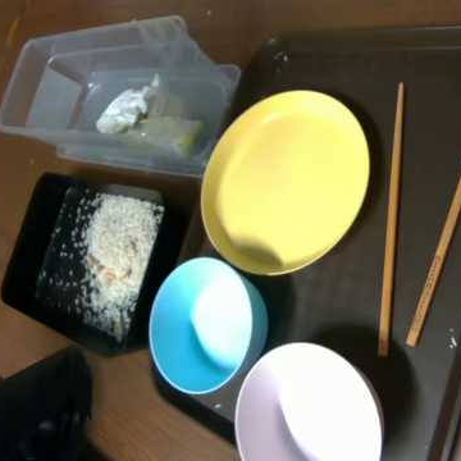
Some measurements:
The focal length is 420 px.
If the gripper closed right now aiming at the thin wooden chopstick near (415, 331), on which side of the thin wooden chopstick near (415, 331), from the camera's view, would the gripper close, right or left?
Left.
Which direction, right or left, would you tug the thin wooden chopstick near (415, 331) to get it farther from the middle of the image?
Right.
